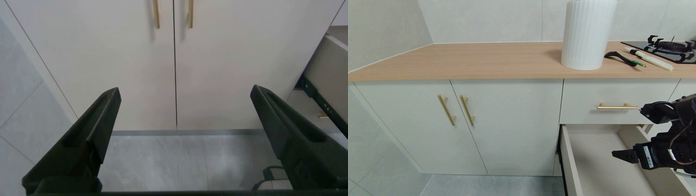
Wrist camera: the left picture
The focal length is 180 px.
Say whether the surface at (316, 115) is located less than 40cm from the camera that shot this.
No.
